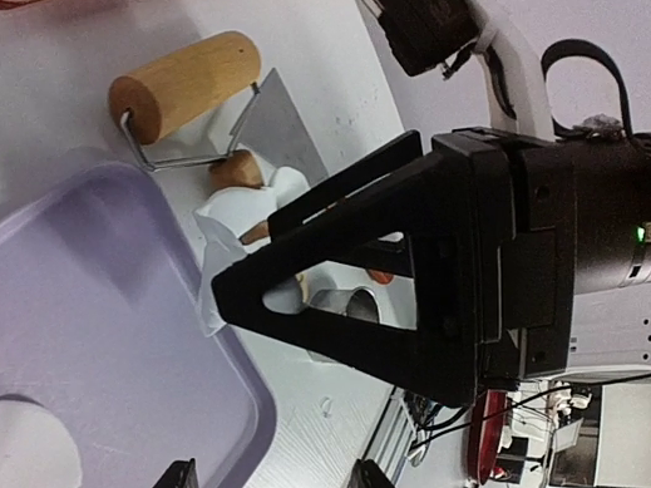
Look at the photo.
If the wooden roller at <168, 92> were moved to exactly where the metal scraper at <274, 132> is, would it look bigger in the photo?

no

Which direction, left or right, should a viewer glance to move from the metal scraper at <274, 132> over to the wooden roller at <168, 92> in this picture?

left

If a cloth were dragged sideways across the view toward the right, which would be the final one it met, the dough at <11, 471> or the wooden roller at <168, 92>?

the wooden roller

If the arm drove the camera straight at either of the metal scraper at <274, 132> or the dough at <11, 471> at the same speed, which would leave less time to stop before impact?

the dough

